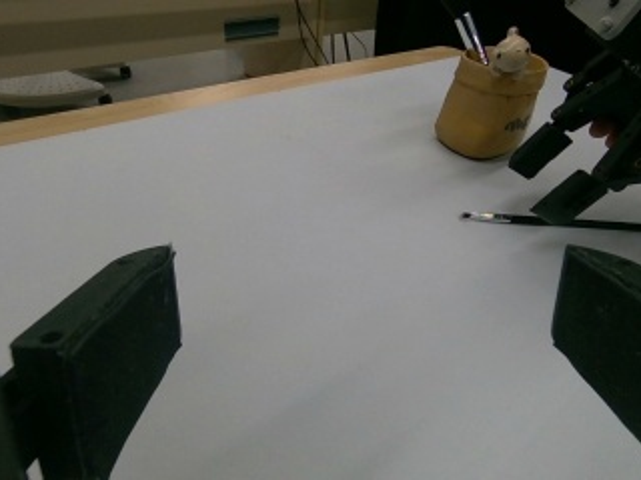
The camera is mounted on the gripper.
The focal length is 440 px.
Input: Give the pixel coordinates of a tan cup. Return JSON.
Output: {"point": [489, 109]}
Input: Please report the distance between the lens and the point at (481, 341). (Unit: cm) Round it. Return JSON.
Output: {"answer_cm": 23}
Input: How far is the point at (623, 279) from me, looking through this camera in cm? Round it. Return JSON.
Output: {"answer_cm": 8}
